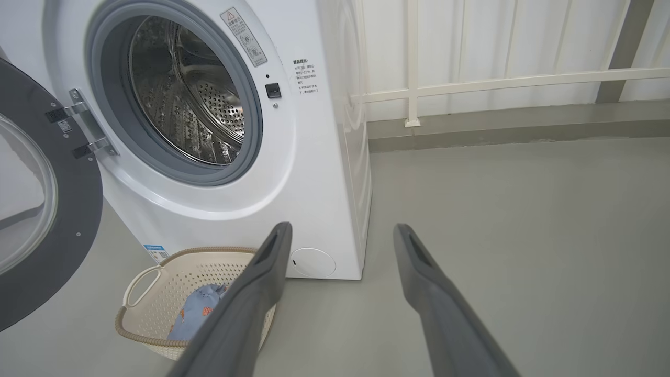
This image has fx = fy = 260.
(1) Tell me how far into the scene the spot at (x=148, y=74) sits, measured from the camera. Report lengths in millimeters.
Solution: Approx. 570 mm
(2) Please report the distance between the lens and the spot at (x=281, y=268). Report lengths in millimeters.
Solution: Approx. 85 mm
(3) How far off is the spot at (x=63, y=91) from whoever took this picture in millimeters?
Solution: Approx. 462 mm
(4) What's nearer the camera in this picture, the spot at (x=547, y=46) or the spot at (x=88, y=348)?
Solution: The spot at (x=88, y=348)
(5) Looking at this photo, what's the depth of the spot at (x=80, y=80) in millimeters?
Solution: Approx. 455 mm
(6) is the camera less than 300 mm away from the spot at (x=464, y=270)
Yes or no?
Solution: No
